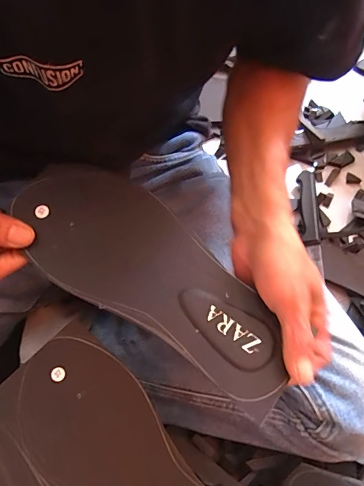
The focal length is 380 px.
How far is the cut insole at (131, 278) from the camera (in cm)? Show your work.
Edges: (15, 197), (287, 379)
True span: about 25.4 cm
Apparent span = sqrt((287 - 15)^2 + (379 - 197)^2) = 327 px
Depth = focal length * true span / apparent span = 380 * 25.4 / 327 = 29.5 cm
